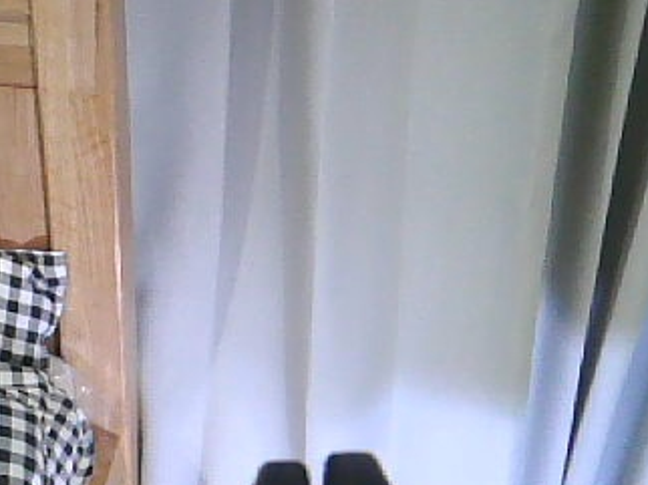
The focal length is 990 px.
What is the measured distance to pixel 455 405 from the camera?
3.367ft

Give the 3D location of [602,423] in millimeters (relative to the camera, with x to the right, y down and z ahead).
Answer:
(332, 216, 1186)

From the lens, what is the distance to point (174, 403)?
1.018m

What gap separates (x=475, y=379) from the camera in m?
1.016

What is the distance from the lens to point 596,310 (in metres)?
1.143

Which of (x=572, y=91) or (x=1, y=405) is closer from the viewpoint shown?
(x=1, y=405)

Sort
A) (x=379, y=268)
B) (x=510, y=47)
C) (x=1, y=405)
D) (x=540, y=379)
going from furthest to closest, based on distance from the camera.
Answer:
(x=540, y=379) → (x=379, y=268) → (x=510, y=47) → (x=1, y=405)

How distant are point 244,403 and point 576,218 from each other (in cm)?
40.2

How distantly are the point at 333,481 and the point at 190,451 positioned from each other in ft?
3.103

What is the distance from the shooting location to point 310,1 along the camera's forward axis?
2.765ft

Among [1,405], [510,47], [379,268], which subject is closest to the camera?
[1,405]

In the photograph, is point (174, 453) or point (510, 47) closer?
point (510, 47)

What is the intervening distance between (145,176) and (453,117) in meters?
0.295

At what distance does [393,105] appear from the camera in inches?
35.93

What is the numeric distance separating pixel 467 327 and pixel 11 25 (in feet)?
1.674

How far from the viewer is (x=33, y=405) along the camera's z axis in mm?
794

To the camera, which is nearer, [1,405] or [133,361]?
[1,405]

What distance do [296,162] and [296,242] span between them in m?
0.078

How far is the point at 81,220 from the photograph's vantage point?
2.809 feet

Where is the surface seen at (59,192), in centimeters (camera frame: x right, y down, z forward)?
(-22.4, -4.2, 84.5)

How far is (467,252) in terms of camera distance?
97.1cm

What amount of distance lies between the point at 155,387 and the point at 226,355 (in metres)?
0.079

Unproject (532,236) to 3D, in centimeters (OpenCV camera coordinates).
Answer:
(20.1, -0.5, 96.2)
